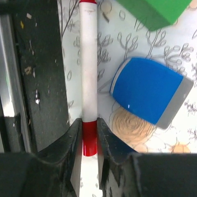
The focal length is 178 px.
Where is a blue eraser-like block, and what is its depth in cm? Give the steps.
Position in the image: (150, 96)
Opposite edges: (117, 71), (180, 107)
Span in pixels = sqrt((180 - 117)**2 + (107 - 71)**2) = 73 px
True span ~ 5.4 cm
Depth = focal length * true span / span in pixels = 178 * 5.4 / 73 = 13.2 cm
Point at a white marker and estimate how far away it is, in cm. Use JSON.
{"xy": [88, 61], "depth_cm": 12.4}
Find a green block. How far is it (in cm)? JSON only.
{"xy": [153, 12], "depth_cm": 11.0}
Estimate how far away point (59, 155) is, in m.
0.074
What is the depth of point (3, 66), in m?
0.135
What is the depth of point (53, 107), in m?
0.161
